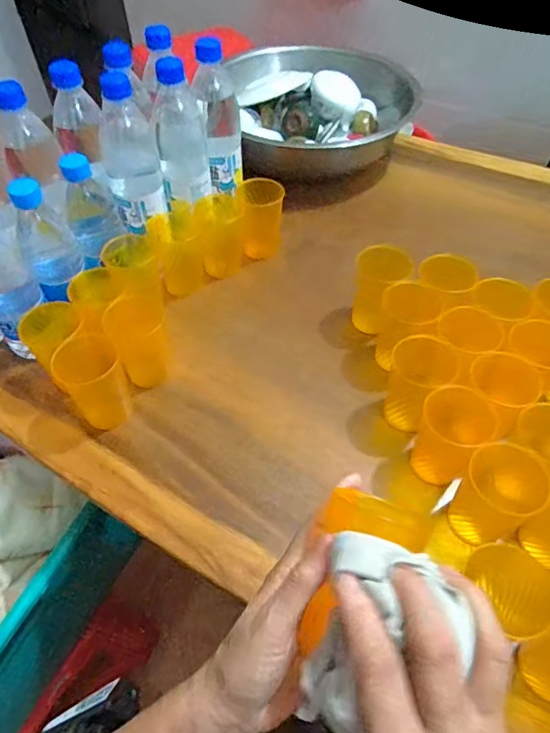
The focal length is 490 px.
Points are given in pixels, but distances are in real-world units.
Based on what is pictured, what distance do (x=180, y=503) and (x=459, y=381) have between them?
0.292 m

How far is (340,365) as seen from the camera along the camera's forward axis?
0.600 m

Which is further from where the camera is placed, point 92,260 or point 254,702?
point 92,260

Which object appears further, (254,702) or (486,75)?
(486,75)

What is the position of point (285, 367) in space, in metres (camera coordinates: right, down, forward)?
(0.013, 0.001, 0.604)

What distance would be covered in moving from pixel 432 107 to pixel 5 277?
1291mm

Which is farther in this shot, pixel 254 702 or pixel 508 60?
pixel 508 60

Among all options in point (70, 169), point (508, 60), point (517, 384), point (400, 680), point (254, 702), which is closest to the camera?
point (400, 680)

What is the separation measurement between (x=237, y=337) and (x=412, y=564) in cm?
41.2

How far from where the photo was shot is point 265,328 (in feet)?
2.115

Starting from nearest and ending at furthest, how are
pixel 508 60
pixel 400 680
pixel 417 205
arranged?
1. pixel 400 680
2. pixel 417 205
3. pixel 508 60

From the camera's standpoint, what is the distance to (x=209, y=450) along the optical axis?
512 mm

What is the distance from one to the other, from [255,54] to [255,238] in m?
0.413

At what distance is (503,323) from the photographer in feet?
1.668

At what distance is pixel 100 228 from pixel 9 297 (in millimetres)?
132

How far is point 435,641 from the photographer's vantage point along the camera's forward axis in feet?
0.716

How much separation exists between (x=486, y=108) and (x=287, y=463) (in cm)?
127.6

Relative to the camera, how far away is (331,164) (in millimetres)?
824

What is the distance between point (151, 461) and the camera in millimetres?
502

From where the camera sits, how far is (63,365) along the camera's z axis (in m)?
0.492

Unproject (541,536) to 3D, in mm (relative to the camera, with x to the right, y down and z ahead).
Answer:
(255, 162, 471)

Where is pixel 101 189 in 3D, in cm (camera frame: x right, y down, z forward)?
(-20.3, -20.6, 57.4)

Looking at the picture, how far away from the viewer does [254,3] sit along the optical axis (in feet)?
5.020
